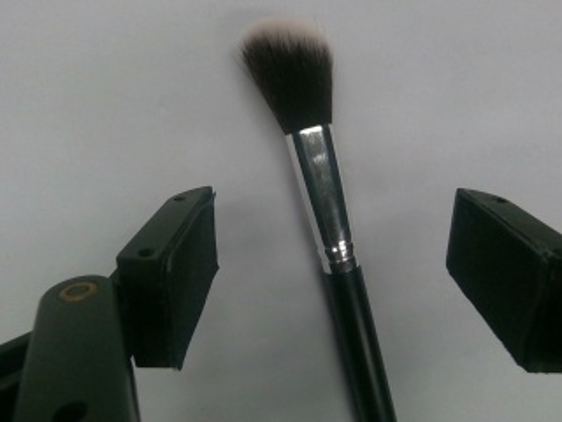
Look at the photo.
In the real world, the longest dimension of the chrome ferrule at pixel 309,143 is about 47mm.
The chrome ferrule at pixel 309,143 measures 13mm across.
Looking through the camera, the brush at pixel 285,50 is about 110mm away.
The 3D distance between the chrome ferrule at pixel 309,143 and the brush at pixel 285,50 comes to 28mm.
